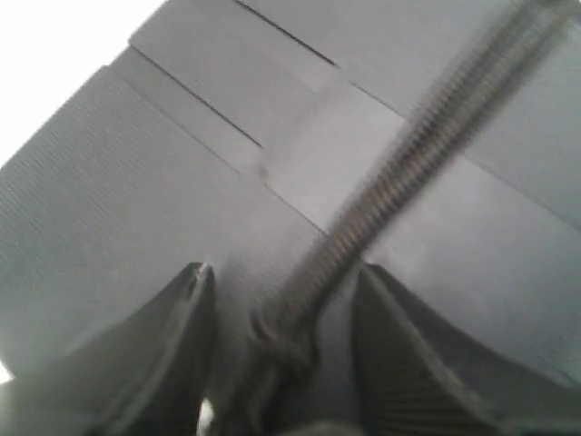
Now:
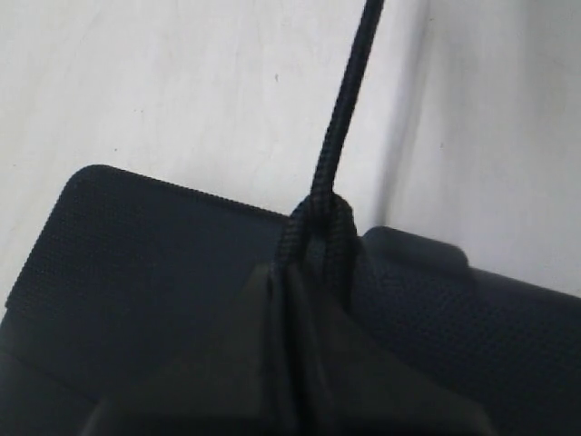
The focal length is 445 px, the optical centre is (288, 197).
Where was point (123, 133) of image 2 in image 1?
out of view
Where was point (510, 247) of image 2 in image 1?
out of view
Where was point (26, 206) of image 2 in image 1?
out of view
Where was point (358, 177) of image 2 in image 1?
out of view
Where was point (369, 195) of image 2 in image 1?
out of view
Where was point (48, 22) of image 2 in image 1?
out of view
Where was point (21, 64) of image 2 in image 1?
out of view
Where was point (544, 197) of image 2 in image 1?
out of view
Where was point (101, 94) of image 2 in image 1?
out of view
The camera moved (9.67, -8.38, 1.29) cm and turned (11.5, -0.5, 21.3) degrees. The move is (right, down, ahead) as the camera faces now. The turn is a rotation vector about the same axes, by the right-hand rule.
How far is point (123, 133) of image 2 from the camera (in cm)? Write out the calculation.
Match in image 1: out of view, so can't triangulate
Depth by eye ~ 26.0 cm
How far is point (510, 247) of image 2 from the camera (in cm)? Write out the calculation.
Match in image 1: out of view, so can't triangulate
Depth by eye ~ 16.9 cm
